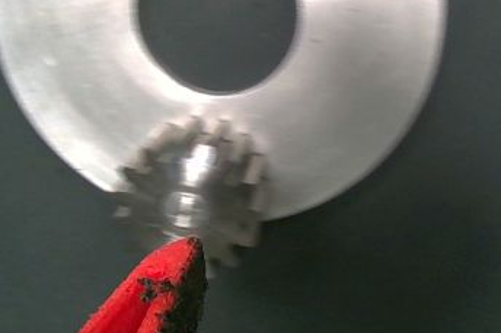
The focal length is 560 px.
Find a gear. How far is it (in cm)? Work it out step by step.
Pixel: (195, 182)
Edges: (122, 170), (264, 205)
Span in pixels = sqrt((264 - 122)^2 + (205 - 170)^2) = 146 px
Real span ≈ 3.9 cm
Depth = focal length * real span / span in pixels = 560 * 3.9 / 146 = 15.0 cm
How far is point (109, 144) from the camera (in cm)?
17.4
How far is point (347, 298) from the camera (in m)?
0.195
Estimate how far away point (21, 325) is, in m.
0.195
